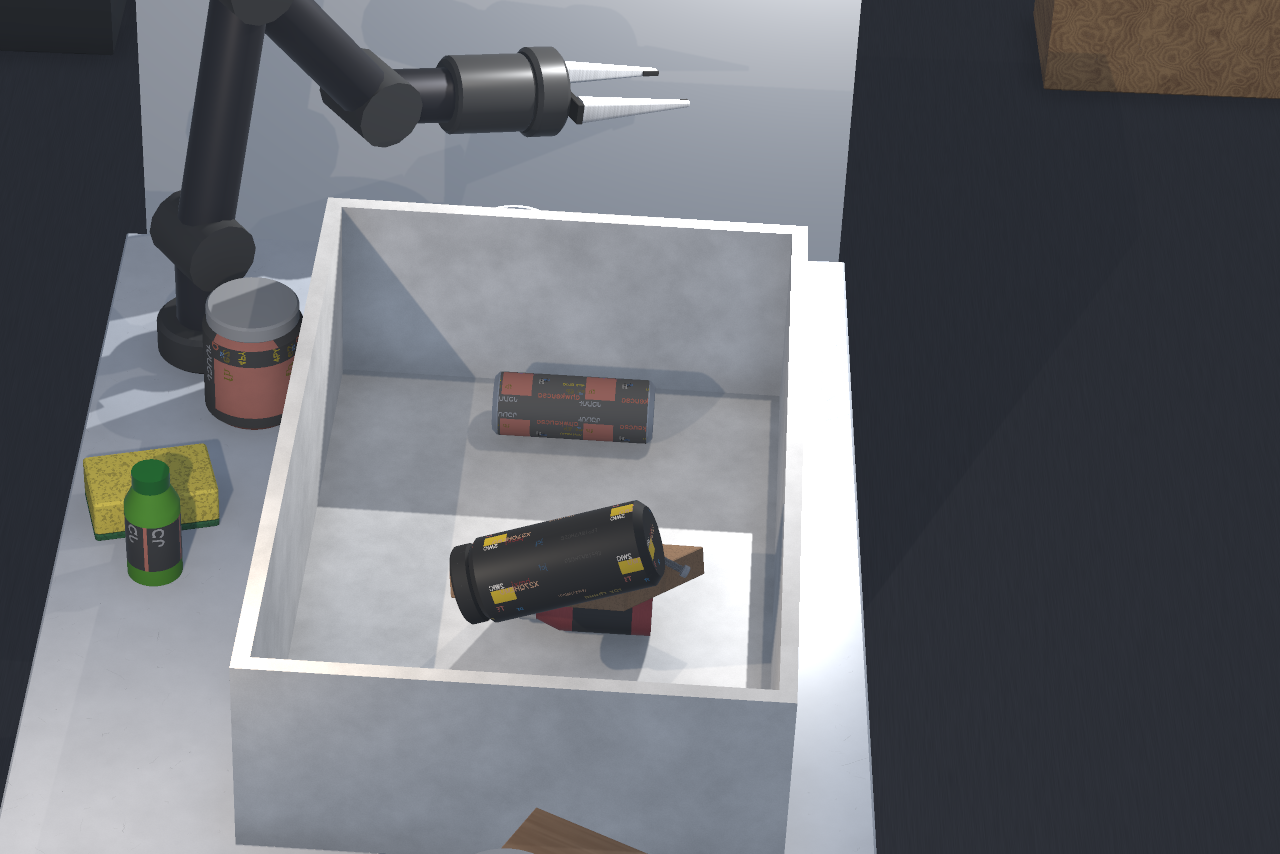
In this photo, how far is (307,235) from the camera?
356.5cm

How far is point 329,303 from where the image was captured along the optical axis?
9.913 feet

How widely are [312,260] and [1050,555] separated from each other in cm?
114.4

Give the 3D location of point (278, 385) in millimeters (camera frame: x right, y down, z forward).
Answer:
(-300, -34, 3080)

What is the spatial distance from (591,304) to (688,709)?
23.62 inches

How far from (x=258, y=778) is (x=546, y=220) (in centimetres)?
61.8

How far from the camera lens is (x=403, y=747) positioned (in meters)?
2.642

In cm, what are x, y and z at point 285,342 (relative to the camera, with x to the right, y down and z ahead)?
(-29.3, -7.0, 306.1)

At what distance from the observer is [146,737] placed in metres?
2.797

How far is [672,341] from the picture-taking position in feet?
10.301

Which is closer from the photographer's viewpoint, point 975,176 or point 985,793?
point 985,793

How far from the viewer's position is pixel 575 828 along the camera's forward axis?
8.498ft

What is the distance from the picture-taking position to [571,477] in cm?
306.7

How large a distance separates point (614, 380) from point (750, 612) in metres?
0.263

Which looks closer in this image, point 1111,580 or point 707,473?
point 707,473

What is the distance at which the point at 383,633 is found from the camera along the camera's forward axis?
2.899 meters

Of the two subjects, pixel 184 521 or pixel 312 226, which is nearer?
pixel 184 521

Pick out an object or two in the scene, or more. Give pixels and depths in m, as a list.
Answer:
- jar (557, 563): 2.720 m
